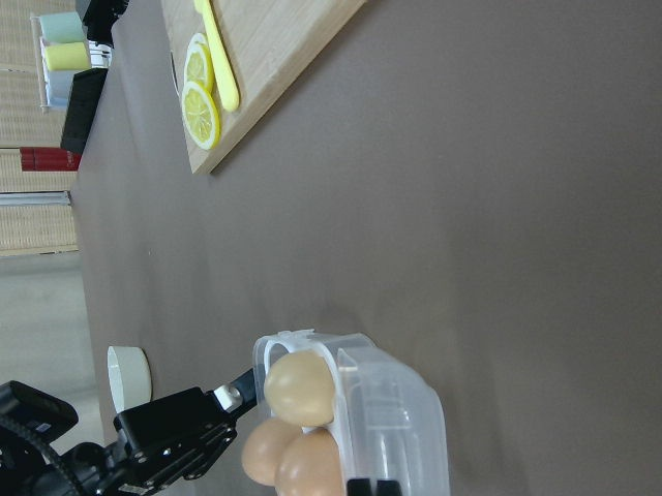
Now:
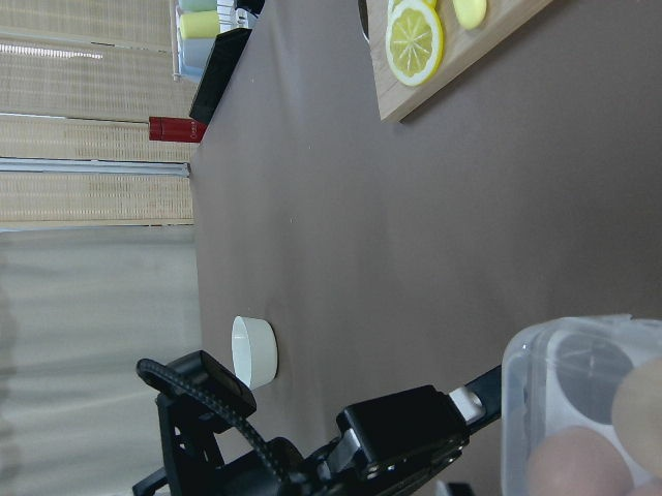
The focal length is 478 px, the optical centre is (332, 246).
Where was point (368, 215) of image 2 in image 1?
[199, 251]
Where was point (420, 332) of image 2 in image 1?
[237, 351]
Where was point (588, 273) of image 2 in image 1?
[315, 301]
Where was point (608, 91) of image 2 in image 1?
[312, 168]
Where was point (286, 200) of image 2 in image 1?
[144, 234]
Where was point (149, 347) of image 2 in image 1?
[45, 380]
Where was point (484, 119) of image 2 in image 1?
[255, 179]
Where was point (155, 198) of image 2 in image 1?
[41, 226]
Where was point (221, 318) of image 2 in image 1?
[107, 346]
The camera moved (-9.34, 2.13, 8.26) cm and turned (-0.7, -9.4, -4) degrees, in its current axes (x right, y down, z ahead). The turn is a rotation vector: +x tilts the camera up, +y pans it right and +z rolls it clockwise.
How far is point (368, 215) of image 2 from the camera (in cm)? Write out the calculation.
Match in image 1: (199, 251)
Lens distortion: small
With the camera's turn undone = (199, 251) rotated by (0.7, 9.4, 4) degrees = (281, 239)
Parallax in x = 281 - 368 = -87 px
Pixels from centre = 281 - 332 = -51 px
Depth = (focal length · move right - pixels from centre · move ahead) / parallax = (478 · (-9.34) - (-51) · 8.26) / (-87) = (-4464.52 - (-421.26)) / (-87) = -4043.26 / (-87) = 46.5 cm
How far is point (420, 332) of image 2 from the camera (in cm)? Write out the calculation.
Match in image 1: (237, 351)
Lens distortion: small
With the camera's turn undone = (237, 351) rotated by (0.7, 9.4, 4) degrees = (310, 339)
Parallax in x = 310 - 420 = -110 px
Pixels from centre = 310 - 332 = -22 px
Depth = (focal length · move right - pixels from centre · move ahead) / parallax = (478 · (-9.34) - (-22) · 8.26) / (-110) = (-4464.52 - (-181.72)) / (-110) = -4282.8 / (-110) = 38.9 cm
